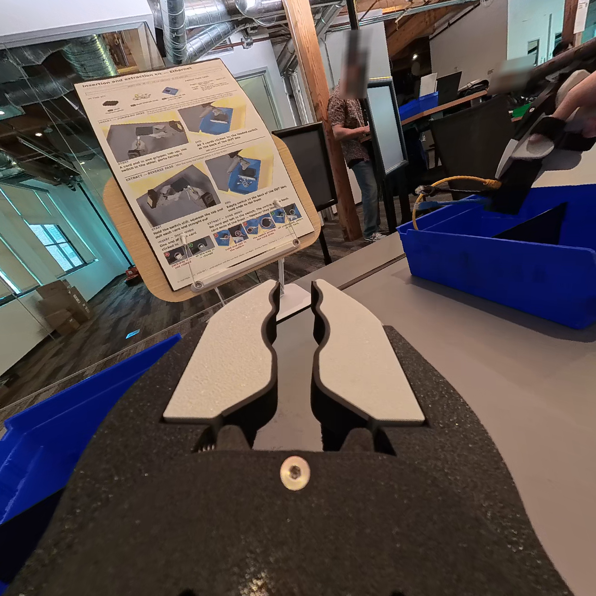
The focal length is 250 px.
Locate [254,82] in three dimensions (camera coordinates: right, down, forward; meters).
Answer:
(-0.626, -3.099, 3.589)

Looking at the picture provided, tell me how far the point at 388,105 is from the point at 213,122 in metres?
0.781

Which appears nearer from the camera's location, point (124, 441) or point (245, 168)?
point (124, 441)

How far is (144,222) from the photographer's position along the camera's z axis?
41.9 centimetres

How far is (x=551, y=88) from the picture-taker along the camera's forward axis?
35.3 cm

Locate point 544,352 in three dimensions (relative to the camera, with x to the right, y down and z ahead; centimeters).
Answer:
(26.5, 5.9, 26.9)

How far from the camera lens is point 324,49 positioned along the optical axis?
14.183 feet

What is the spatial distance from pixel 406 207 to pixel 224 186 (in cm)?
253.5

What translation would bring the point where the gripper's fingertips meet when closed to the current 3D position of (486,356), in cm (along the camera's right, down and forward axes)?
(21.7, 7.5, 14.3)

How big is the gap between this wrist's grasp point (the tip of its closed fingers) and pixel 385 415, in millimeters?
92

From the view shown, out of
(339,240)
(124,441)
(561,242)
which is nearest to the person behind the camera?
(124,441)

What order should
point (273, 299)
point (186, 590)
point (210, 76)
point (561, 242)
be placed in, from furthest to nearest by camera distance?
1. point (210, 76)
2. point (561, 242)
3. point (273, 299)
4. point (186, 590)

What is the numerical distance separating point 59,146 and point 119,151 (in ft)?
22.585

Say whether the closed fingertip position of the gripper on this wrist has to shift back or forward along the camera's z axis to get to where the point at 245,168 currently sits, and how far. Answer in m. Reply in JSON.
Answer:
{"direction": "forward", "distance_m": 0.325}

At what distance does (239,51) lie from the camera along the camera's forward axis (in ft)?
10.928

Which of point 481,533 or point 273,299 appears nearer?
point 481,533

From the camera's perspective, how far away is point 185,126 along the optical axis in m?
0.458

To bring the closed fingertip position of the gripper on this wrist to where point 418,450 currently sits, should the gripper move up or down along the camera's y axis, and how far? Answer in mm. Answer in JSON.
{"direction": "down", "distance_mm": 43}

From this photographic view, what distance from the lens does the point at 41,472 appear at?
11.57 inches

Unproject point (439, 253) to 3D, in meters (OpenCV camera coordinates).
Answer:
(0.232, -0.073, 0.410)

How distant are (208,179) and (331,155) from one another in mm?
2840

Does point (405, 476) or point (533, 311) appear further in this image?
point (533, 311)

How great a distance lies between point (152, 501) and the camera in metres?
0.045

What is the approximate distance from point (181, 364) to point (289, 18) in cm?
357.4

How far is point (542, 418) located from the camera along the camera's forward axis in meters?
0.216

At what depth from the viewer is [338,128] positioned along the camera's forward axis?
2444 millimetres

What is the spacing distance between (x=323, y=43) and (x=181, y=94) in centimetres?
552.9
